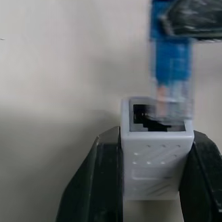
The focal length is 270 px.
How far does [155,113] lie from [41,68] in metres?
0.07

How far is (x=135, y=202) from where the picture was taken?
0.09 m

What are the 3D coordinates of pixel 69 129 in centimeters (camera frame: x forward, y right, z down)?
(10.8, -1.7, 0.8)

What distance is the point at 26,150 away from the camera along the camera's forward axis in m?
0.10

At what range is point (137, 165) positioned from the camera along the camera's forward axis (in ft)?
0.26

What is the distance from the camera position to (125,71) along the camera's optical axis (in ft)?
0.41

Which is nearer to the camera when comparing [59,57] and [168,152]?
[168,152]

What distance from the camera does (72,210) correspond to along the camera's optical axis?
6.2cm

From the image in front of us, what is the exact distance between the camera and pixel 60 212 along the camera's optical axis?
62 mm

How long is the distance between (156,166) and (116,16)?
92 mm

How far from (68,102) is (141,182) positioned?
4.8 centimetres

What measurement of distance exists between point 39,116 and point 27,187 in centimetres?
2.9

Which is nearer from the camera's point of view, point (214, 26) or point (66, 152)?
point (214, 26)

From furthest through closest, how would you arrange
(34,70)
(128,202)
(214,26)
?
(34,70) > (128,202) > (214,26)

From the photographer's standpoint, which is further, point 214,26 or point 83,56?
point 83,56

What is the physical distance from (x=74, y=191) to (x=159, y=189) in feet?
0.11

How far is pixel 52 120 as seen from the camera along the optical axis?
0.359ft

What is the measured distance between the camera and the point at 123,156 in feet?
0.26

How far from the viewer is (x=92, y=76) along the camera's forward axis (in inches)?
4.82

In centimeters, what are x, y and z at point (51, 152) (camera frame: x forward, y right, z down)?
(10.2, -2.3, 1.6)

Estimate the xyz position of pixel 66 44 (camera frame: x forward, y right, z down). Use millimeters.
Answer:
(131, -21, -32)

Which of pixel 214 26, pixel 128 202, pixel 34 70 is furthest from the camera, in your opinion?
pixel 34 70

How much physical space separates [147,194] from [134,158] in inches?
0.76
